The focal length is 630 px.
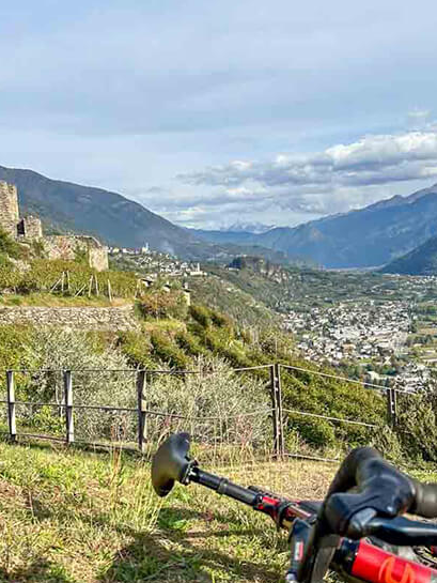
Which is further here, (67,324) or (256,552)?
(67,324)

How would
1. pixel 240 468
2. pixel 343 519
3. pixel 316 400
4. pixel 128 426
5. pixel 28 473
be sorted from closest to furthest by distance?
pixel 343 519
pixel 28 473
pixel 240 468
pixel 128 426
pixel 316 400

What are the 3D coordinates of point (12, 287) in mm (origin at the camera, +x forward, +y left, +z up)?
(35943, 11338, 158)

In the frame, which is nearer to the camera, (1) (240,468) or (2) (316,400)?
(1) (240,468)

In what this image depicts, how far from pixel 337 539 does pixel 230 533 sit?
7.65 feet

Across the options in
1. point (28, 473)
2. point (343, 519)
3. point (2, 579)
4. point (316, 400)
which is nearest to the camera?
point (343, 519)

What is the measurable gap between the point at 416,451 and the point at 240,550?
28.1 feet

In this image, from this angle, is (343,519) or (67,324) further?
(67,324)

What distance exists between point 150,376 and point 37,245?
29764 millimetres

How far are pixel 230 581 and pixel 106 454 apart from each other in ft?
17.0

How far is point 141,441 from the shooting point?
935 cm

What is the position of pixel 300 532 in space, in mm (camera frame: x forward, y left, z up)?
(1673, -222, -651)

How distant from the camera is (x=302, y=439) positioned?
21456mm

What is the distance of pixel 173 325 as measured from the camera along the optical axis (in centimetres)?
3684

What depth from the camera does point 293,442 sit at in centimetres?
1166

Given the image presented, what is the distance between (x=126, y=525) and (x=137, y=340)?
28166mm

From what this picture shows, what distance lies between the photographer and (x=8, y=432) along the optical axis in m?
11.5

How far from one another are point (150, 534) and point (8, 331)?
25.0 m

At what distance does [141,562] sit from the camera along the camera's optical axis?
9.85ft

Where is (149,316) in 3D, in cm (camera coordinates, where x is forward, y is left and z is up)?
(3781, 406, -152)

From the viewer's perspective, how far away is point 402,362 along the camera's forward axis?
58909 mm

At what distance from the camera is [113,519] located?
11.1ft

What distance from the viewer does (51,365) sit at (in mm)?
22230
